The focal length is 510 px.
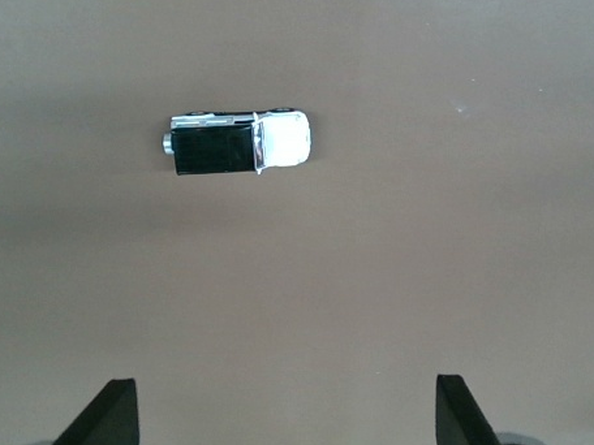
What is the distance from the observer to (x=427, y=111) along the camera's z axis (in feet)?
1.591

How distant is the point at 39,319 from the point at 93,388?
0.103 metres

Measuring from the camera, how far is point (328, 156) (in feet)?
1.642

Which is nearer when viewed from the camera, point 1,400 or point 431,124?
point 431,124

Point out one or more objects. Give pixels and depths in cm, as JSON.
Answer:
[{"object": "white jeep toy", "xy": [241, 142], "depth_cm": 45.0}]

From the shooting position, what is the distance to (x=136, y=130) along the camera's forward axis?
485 mm

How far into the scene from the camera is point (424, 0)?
445 mm

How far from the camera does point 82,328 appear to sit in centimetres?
56.5

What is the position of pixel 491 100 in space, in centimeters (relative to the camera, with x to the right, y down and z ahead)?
(19.2, -12.0, 48.2)

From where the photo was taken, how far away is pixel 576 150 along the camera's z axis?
50.4cm

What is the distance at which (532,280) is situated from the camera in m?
0.561

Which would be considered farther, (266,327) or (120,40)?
(266,327)

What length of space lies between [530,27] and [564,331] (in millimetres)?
354

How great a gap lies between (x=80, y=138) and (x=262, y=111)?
0.575 feet

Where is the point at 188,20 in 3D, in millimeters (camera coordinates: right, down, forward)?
(-97, -182, 447)

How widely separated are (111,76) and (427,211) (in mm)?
337

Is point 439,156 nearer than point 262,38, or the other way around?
point 262,38

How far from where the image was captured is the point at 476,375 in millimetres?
609
